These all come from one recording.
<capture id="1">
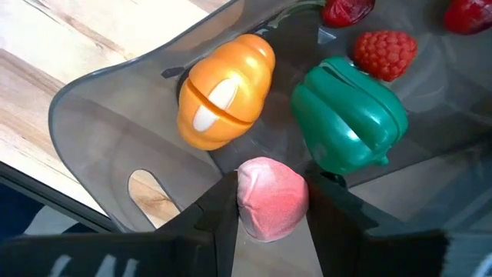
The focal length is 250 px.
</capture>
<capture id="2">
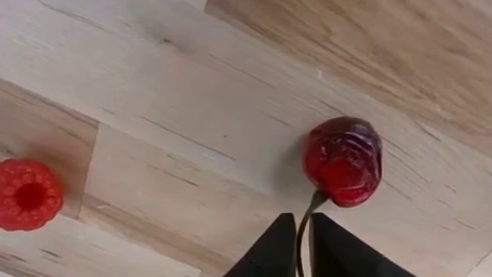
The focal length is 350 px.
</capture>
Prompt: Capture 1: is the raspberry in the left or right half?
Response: right

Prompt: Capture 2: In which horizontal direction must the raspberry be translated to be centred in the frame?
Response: right

